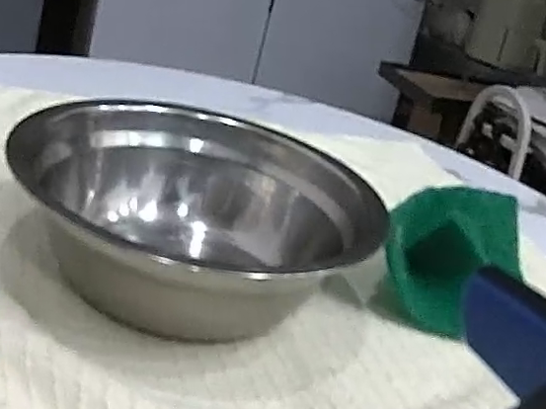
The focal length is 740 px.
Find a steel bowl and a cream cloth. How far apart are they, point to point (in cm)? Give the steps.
Steel bowl: at (191, 222), depth ≈ 33.0 cm
Cream cloth: at (344, 387), depth ≈ 24.8 cm
Difference across the image ≈ 7.6 cm
Depth difference = 33.0 − 24.8 = 8.2 cm
Distance = √(difference across the image² + depth difference²) = √(7.6² + 8.2²) = 11.2 cm
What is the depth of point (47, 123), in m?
0.30
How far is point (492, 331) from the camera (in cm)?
12.3
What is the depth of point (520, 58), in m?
2.13
